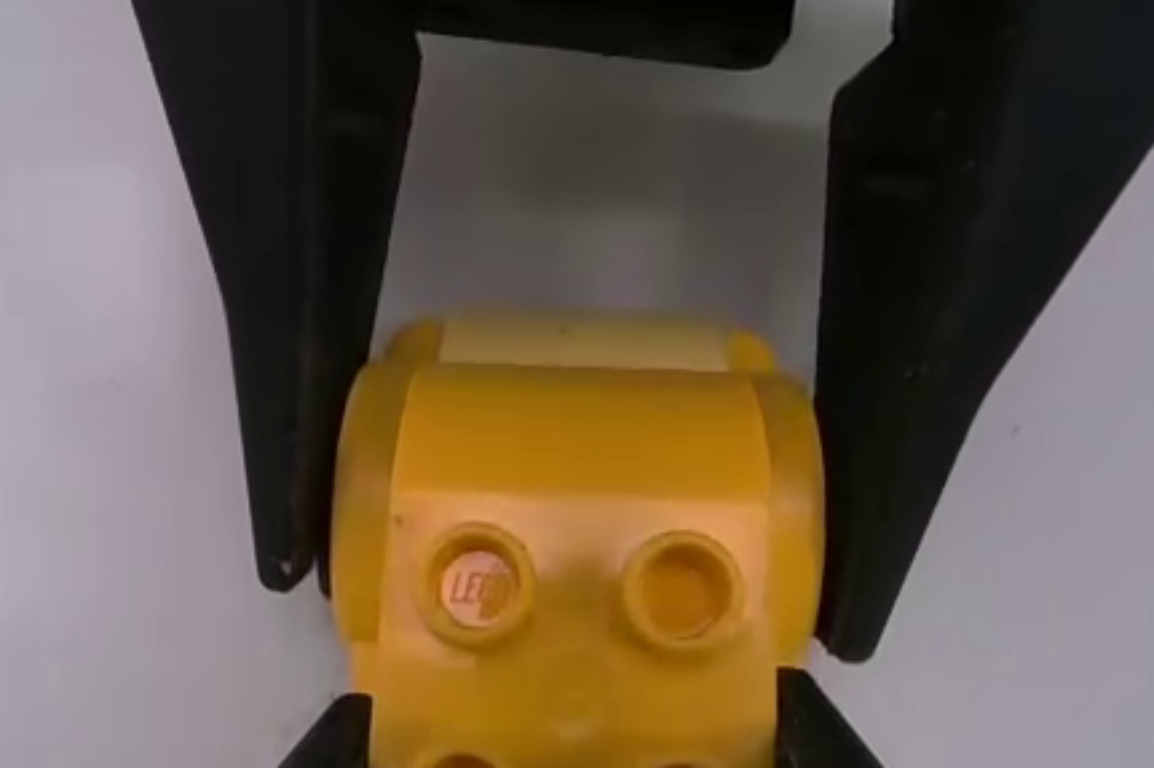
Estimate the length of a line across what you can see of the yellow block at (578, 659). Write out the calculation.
Actual size ≈ 3.8 cm
Edges: (352, 659), (796, 659)
Size in the image = 796 − 352 = 444 px
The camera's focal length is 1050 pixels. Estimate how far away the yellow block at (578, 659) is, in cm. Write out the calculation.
Distance from the camera = focal length × actual size / size in the image = 1050 × 3.8 / 444 = 9.0 cm
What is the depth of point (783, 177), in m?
0.164
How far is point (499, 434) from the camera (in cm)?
9.2
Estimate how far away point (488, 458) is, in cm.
9.0
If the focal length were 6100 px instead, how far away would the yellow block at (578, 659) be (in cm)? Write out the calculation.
Distance from the camera = focal length × actual size / size in the image = 6100 × 3.8 / 444 = 52.2 cm
